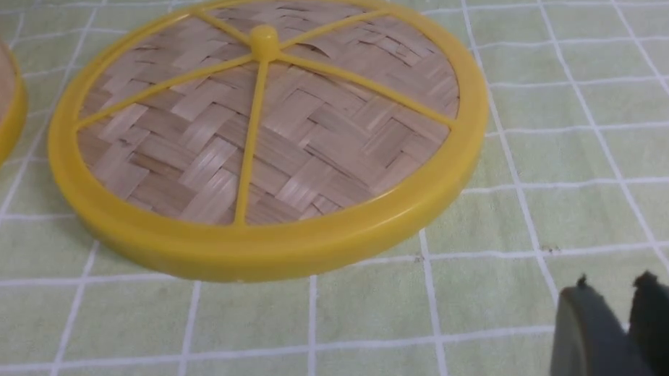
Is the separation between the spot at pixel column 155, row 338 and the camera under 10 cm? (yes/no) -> No
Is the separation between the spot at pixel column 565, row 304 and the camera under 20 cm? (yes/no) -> Yes
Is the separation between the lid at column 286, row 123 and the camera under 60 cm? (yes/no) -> Yes
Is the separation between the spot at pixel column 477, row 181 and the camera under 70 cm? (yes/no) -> Yes
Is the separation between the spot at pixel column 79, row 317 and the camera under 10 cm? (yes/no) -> No
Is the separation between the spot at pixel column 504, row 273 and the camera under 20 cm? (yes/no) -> No
